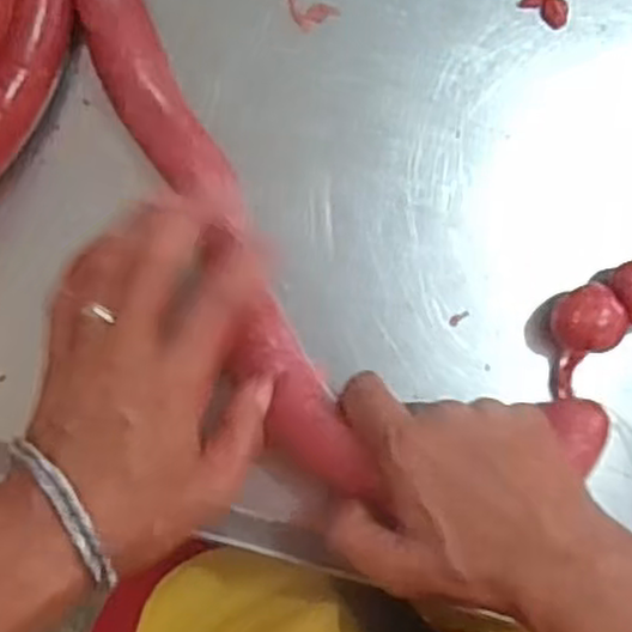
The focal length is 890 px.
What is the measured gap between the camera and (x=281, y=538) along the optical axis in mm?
439

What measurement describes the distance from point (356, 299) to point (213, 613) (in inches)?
7.16

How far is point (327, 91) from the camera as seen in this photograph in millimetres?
453

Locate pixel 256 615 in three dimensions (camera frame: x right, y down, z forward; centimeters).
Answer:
(-3.0, 15.4, 46.1)

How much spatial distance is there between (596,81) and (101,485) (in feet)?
1.047

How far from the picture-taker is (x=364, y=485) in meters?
0.402

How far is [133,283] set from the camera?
368mm

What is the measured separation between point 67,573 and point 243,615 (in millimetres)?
150

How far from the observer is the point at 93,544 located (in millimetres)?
340

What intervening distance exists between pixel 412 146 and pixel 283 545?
0.688 ft

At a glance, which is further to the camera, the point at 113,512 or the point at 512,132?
the point at 512,132

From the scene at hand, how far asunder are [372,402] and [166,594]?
0.638ft

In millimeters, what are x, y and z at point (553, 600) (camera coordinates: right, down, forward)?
(92, 110, 338)

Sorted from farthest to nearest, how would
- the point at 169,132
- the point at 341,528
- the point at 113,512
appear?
the point at 169,132 → the point at 341,528 → the point at 113,512

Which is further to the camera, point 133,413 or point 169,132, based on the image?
point 169,132

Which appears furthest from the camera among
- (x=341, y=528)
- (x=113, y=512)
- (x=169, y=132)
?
(x=169, y=132)

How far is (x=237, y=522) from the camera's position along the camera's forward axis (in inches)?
17.74

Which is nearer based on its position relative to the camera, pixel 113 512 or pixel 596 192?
pixel 113 512

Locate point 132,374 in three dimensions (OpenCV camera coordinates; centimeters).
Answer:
(-7.2, 2.3, 35.7)

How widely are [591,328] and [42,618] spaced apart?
0.274 metres

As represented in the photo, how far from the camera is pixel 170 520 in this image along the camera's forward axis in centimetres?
35.5

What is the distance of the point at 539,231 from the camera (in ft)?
1.515

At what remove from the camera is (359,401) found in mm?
400
